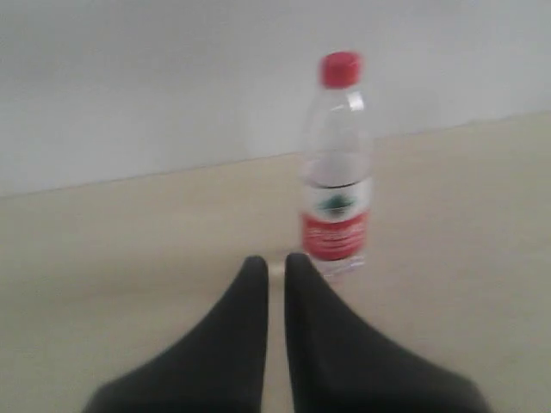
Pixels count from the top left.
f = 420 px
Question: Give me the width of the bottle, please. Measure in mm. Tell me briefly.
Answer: About 62 millimeters, judging by the image.

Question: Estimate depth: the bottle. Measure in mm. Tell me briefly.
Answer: 369 millimeters, roughly.

